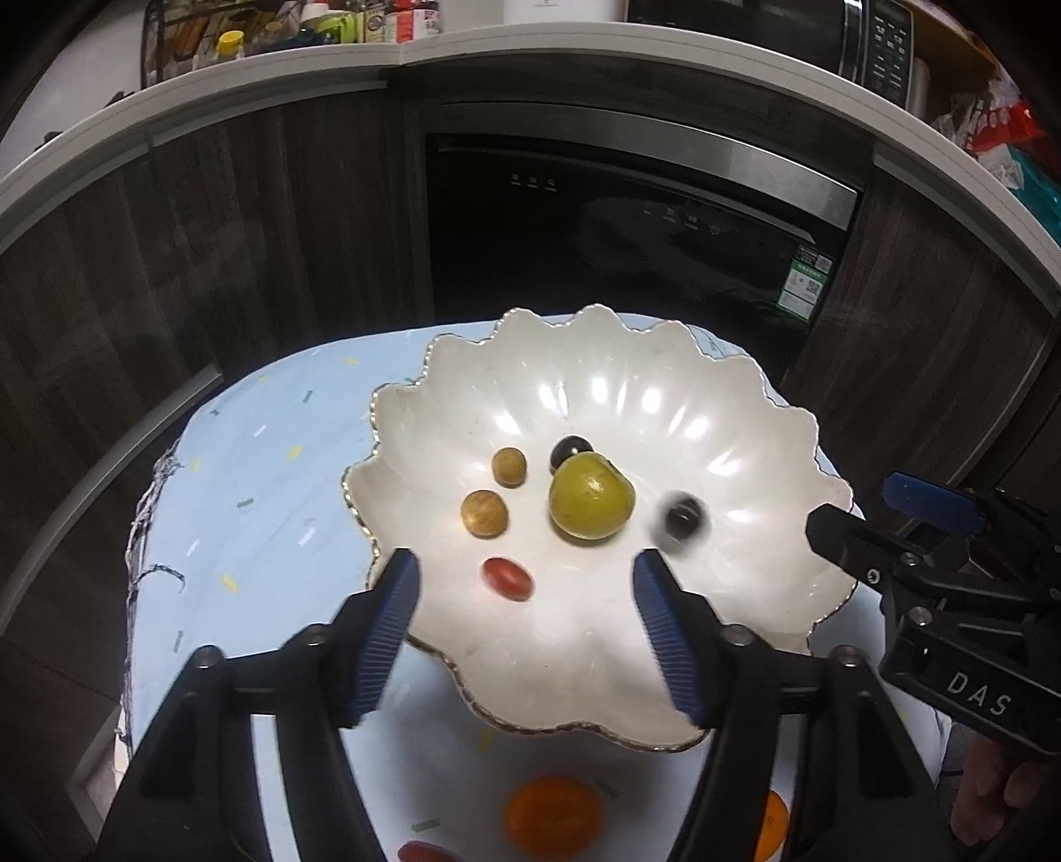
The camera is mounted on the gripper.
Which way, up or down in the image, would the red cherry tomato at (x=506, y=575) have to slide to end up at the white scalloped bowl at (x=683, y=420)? up
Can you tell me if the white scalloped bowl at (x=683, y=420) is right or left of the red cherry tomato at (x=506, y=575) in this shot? right
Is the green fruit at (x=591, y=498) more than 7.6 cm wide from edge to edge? Nope
